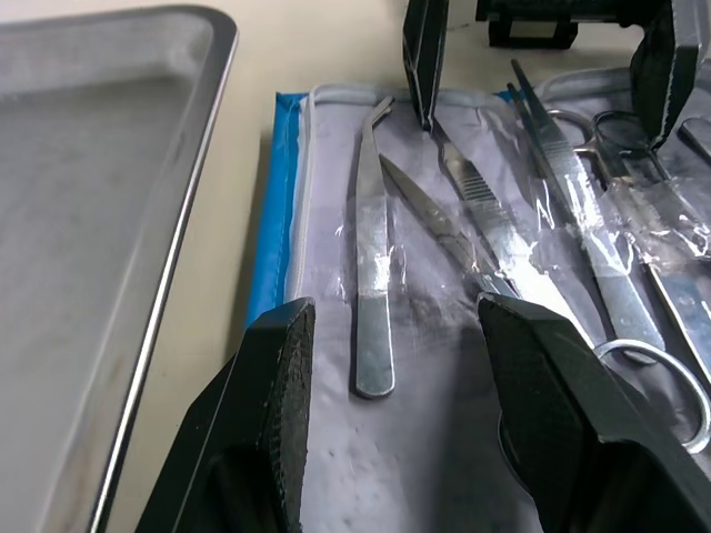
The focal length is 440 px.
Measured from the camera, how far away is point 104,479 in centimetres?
8.6

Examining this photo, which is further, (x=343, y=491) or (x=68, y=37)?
(x=68, y=37)

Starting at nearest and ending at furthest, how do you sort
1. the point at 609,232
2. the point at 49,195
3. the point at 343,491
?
the point at 343,491 → the point at 609,232 → the point at 49,195

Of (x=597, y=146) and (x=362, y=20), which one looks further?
(x=362, y=20)

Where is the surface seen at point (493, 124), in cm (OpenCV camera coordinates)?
(5.0, -5.2, 16.0)

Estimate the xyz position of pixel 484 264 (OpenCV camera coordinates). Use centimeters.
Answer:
(3.4, 0.0, 11.8)

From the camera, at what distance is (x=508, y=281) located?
0.373ft

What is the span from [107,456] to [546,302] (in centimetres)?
10.6

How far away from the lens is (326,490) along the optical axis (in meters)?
0.090

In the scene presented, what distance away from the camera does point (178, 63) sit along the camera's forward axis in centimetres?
22.6

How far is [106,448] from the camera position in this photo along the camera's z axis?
0.295 ft

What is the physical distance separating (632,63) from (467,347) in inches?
5.22

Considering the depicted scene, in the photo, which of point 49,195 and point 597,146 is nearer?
point 597,146

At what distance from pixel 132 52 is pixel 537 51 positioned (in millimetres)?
205

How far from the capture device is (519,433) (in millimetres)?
75

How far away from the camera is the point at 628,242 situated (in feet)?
0.391

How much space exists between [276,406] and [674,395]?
8.6 cm

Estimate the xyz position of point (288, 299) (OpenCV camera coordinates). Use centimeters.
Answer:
(-1.8, 0.9, 11.5)

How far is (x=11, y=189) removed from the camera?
0.605ft

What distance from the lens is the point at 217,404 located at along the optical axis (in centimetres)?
6.4

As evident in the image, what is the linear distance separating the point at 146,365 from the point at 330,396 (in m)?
0.045

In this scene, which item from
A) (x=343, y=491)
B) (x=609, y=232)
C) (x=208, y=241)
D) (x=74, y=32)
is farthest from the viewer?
(x=74, y=32)
